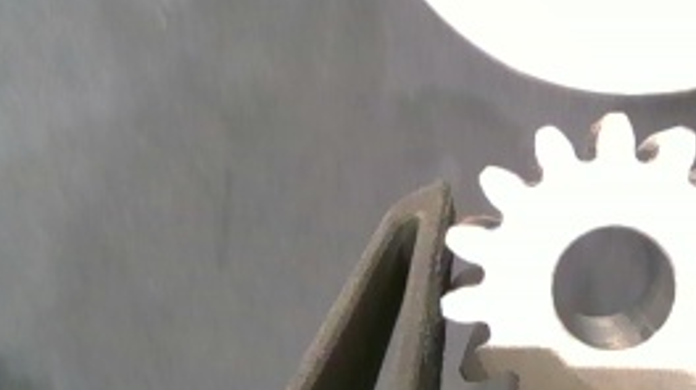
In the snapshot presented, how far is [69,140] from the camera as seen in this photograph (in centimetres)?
24.5

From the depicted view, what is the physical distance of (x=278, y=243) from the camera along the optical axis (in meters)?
0.229

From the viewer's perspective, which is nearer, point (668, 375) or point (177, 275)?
point (668, 375)

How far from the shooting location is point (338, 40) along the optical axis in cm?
23.0

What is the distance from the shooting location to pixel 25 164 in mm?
248

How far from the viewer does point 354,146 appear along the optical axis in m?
0.227

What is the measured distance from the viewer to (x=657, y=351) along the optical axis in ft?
0.316

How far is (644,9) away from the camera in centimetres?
20.5

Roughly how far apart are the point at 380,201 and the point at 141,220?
63mm

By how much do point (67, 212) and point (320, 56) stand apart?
78 millimetres

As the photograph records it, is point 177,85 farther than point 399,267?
Yes

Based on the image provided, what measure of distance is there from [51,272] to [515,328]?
17.2 centimetres

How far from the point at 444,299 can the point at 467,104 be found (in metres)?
0.126

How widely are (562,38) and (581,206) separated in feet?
0.396

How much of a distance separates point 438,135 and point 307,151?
3.5 cm

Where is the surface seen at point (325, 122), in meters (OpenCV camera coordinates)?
(-0.005, -0.019, 0.229)

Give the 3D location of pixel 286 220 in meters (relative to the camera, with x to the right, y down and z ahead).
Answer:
(-0.015, 0.007, 0.229)

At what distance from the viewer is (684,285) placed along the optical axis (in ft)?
0.314

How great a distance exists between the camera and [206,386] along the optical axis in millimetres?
230

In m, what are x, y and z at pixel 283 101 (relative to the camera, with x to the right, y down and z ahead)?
(-0.015, -0.024, 0.232)
